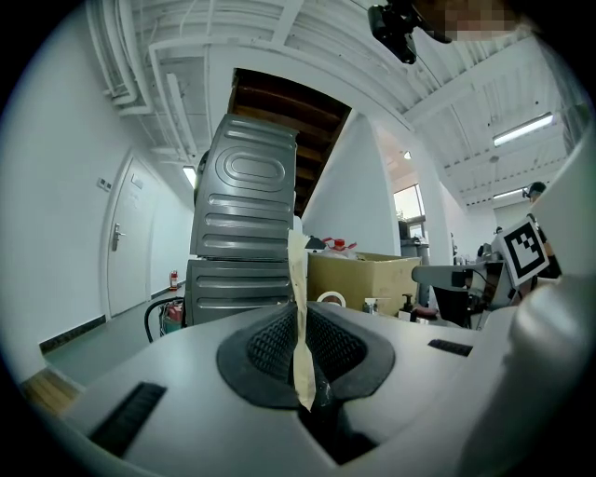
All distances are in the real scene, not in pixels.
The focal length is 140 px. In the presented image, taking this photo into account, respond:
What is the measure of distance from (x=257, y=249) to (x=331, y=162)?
1785 millimetres

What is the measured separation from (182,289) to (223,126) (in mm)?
3586

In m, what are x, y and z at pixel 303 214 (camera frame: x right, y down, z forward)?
(0.074, -0.365, 2.710)

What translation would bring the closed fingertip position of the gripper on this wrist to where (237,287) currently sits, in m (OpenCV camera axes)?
(-0.284, 0.187, 0.458)

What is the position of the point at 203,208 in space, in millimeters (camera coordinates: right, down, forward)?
(-429, -113, 551)

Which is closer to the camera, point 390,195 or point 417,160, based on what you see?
point 390,195

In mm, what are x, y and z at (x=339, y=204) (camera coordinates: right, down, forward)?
(498, -360, 1686)

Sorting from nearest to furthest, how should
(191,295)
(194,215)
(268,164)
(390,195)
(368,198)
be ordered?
(191,295) < (194,215) < (268,164) < (390,195) < (368,198)

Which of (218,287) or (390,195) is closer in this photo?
(218,287)

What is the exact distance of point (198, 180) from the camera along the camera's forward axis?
58.4 cm

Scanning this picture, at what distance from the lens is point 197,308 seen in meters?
0.48

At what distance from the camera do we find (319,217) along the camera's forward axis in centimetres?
211.8

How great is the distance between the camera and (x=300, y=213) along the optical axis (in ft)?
7.92

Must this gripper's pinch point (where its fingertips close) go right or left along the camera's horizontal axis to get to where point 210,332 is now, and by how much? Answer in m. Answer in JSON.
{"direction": "left", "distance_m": 0.060}

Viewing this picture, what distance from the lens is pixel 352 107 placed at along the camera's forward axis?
45.26 inches

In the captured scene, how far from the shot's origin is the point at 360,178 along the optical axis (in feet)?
4.46

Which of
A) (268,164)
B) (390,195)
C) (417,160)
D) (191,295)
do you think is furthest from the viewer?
(417,160)

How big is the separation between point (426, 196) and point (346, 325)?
2.11 metres

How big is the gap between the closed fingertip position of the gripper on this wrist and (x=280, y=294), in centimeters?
59.4

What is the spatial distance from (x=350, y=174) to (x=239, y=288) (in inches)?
62.22

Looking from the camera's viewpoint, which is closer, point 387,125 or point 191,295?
point 191,295

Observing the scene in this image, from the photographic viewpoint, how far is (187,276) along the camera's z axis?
0.49 m

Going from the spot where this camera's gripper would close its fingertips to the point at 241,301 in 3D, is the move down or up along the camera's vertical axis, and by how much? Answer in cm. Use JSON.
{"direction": "down", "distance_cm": 25.2}

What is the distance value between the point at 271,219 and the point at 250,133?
0.53m

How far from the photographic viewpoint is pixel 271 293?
0.62m

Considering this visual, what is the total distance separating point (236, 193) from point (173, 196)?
10.412 ft

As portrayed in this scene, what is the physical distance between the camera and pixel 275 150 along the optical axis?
0.74 metres
